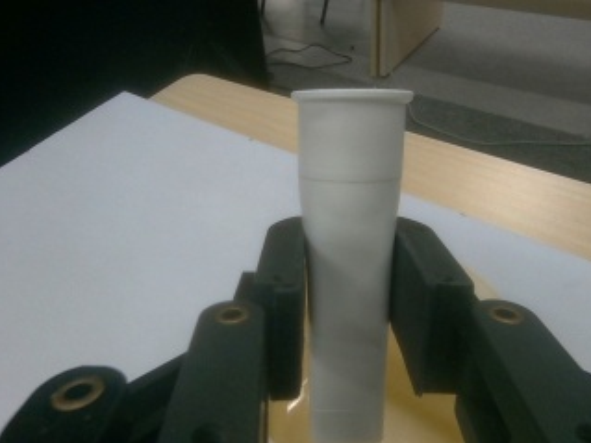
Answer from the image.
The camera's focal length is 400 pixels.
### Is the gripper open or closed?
The gripper is partly open, with its fingers closed around an object.

### Would you say the white tube @ [351, 230] is behind the point at [556, 251], depth-wise, from the camera's view? Yes or no?
no

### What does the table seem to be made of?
Light wood or wood laminate

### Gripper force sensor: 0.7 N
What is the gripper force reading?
The gripper force sensor reads 0.7 N.

### closest to cam between the point at [134, 175] and the point at [362, 395]? Tell me briefly.
The point at [362, 395].

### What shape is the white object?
A tapered cylinder with a rim

